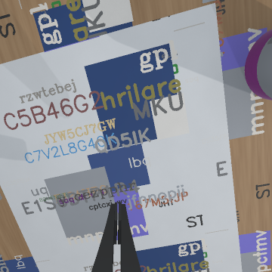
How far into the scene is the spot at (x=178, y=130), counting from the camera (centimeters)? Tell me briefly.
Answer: From the viewpoint of this photo, the spot at (x=178, y=130) is 17.5 cm away.
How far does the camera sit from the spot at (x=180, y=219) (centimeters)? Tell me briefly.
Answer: The z-distance from the camera to the spot at (x=180, y=219) is 20.1 cm.
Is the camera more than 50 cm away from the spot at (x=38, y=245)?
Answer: no
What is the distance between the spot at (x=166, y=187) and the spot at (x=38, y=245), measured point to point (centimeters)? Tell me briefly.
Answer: The 3D distance between the spot at (x=166, y=187) and the spot at (x=38, y=245) comes to 14.5 cm.
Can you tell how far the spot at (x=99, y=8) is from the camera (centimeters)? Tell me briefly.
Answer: The spot at (x=99, y=8) sits 14.5 cm from the camera.
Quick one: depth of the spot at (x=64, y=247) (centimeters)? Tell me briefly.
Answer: In camera coordinates, the spot at (x=64, y=247) has a depth of 20.4 cm.
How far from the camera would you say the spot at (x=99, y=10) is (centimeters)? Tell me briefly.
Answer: The spot at (x=99, y=10) sits 14.5 cm from the camera.
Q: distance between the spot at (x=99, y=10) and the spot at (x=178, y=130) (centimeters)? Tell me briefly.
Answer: The distance from the spot at (x=99, y=10) to the spot at (x=178, y=130) is 11.0 cm.
